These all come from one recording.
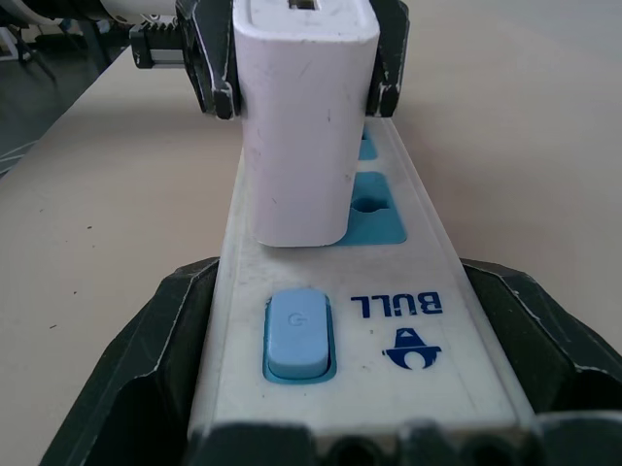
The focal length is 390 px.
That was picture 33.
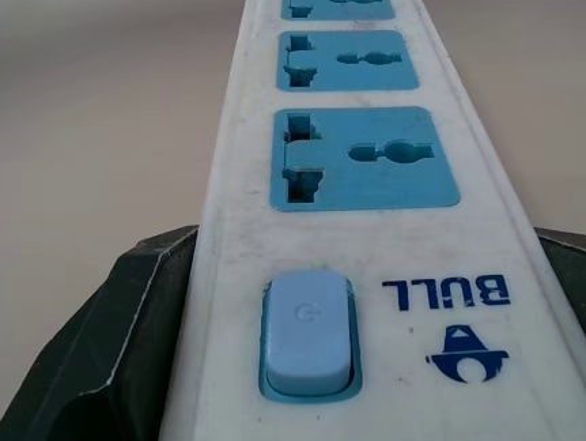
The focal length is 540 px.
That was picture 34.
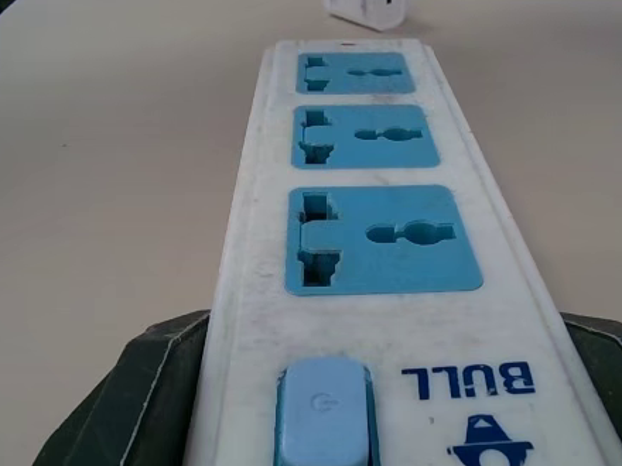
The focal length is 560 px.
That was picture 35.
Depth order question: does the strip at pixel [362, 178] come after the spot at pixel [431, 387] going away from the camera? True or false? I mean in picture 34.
true
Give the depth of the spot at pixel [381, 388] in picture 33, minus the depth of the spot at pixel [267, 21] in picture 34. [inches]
-3.1 in
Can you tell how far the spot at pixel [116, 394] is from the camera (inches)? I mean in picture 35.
2.6 in
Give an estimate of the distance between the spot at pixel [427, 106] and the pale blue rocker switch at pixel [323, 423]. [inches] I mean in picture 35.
4.0 in
